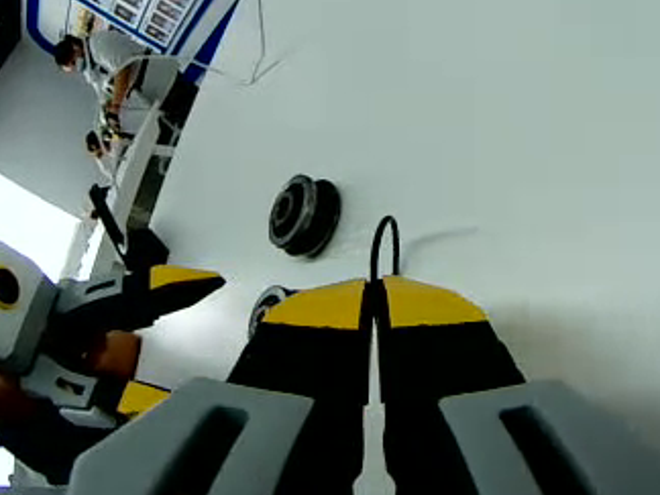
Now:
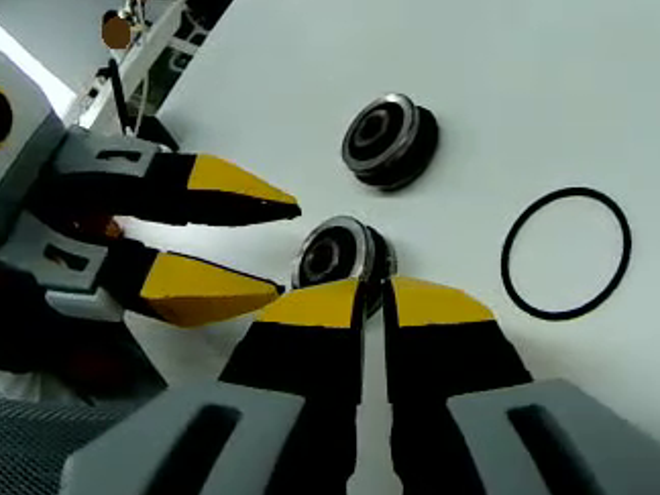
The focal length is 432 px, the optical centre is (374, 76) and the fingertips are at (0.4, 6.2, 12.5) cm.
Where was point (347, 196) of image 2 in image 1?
[281, 268]
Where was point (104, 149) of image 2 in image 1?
[89, 287]
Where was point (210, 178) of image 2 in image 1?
[170, 277]
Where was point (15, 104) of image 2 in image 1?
[18, 275]
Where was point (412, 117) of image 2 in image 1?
[310, 192]
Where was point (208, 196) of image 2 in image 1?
[170, 291]
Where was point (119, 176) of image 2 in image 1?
[105, 298]
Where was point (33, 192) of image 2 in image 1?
[44, 337]
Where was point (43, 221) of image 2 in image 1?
[54, 359]
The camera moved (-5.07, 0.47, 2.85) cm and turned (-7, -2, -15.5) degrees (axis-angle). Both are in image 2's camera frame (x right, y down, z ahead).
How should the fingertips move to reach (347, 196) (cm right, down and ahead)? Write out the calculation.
Same point in image 1: (281, 268)
Lens distortion: too large to triangulate
Estimated depth ≈ 20.5 cm
Right of the camera ≈ -1.3 cm
Down from the camera ≈ 5.9 cm
Offset = (right, down, depth) − fingertips = (-1.3, 5.9, 20.5) − (0.4, 6.2, 12.5) = (-1.7, -0.3, 8.0) cm
If I closed now, would that point be between the fingertips? no
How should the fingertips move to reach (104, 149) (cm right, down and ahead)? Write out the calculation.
Same point in image 1: (89, 287)
Lens distortion: too large to triangulate
Estimated depth ≈ 17.2 cm
Right of the camera ≈ -12.6 cm
Down from the camera ≈ 3.4 cm
Offset = (right, down, depth) − fingertips = (-12.6, 3.4, 17.2) − (0.4, 6.2, 12.5) = (-13.0, -2.8, 4.7) cm
If I closed now, would that point be between the fingertips? no
